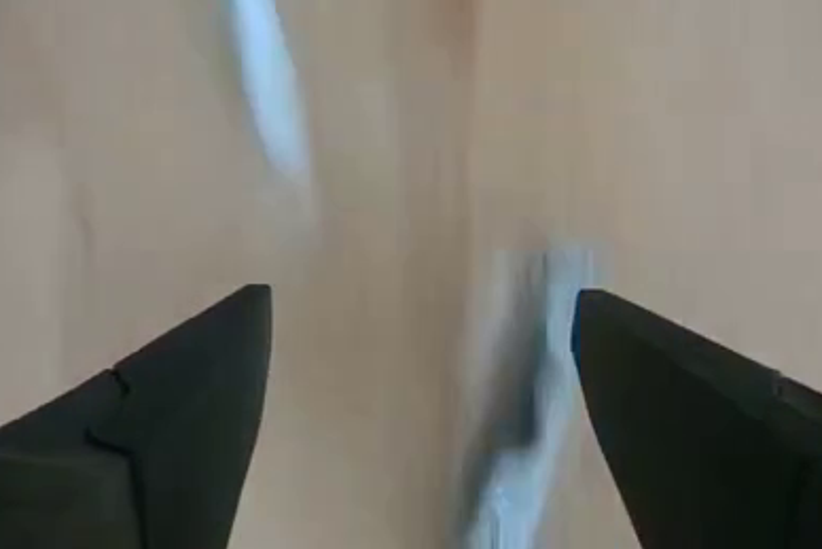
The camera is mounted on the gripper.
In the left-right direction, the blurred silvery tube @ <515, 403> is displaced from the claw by 0.02 metres to the right.
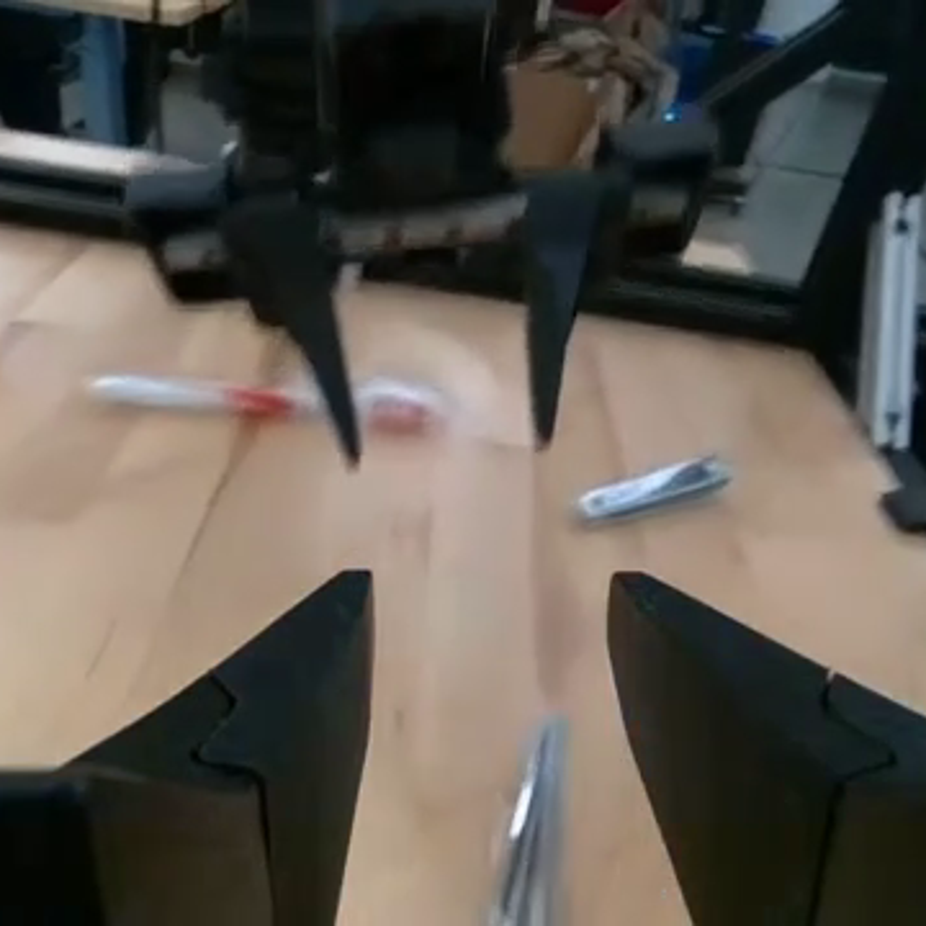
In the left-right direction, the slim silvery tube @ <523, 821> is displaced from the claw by 0.02 metres to the right.
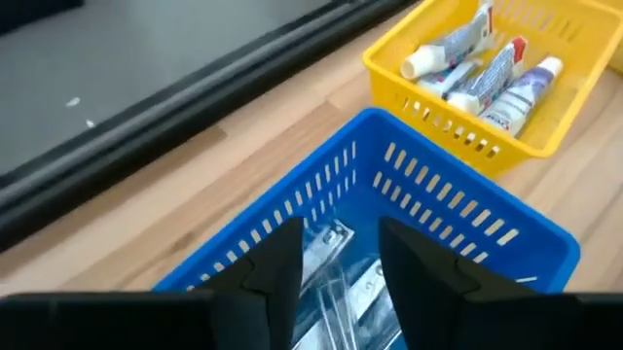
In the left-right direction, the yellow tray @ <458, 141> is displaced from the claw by 0.07 metres to the right.
